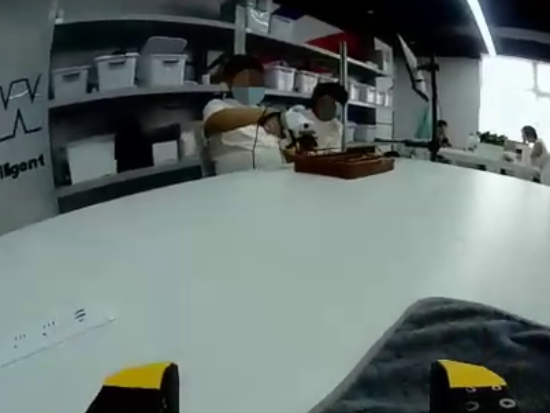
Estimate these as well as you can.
Tell me the distance from the camera to the point at (148, 133). Round it.
~8ft

Camera distance of the point at (485, 73)? Round it.
~13ft

What's the distance to the point at (115, 82) from the camera position? Round it.
~5ft

Estimate the camera's range to the point at (129, 108). Round it.
~7ft

Is the point at (361, 368) nearer the camera than the point at (371, 256), or is it the reverse?
The point at (361, 368)

I'm checking: the point at (211, 408) further than 0.78ft from the camera?
Nope

